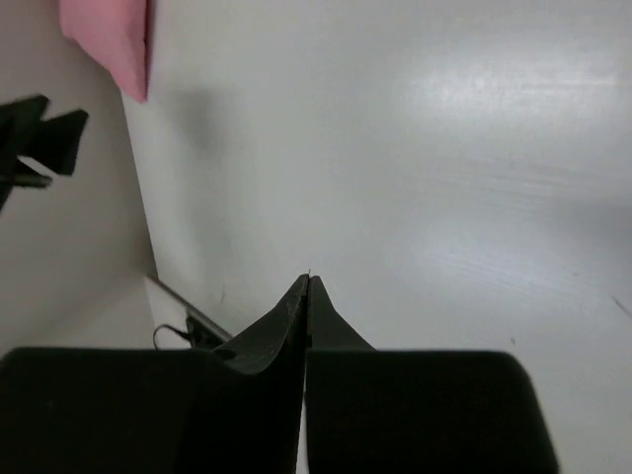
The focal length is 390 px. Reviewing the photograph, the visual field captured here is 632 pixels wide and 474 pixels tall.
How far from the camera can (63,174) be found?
1.435 feet

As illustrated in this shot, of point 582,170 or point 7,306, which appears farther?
point 7,306

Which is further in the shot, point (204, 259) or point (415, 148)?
point (204, 259)

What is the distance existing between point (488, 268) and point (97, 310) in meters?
0.780

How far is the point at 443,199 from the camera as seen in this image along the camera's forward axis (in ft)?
0.905

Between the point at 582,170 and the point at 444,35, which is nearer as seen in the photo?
the point at 582,170

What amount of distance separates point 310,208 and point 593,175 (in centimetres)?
23.9

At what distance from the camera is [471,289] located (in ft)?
0.920

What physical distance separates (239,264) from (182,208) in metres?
0.160

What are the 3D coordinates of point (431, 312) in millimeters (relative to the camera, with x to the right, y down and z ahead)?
(86, 63, 313)

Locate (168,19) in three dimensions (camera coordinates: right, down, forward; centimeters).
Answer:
(-19.4, -26.7, 47.6)

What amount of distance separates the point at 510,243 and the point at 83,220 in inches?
29.18

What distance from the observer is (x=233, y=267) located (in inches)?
21.27

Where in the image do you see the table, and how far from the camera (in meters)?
(336,197), 0.354 meters

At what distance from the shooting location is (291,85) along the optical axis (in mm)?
354

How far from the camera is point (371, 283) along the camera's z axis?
353mm

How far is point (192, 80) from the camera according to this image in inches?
18.86

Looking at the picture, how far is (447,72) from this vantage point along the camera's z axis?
248mm
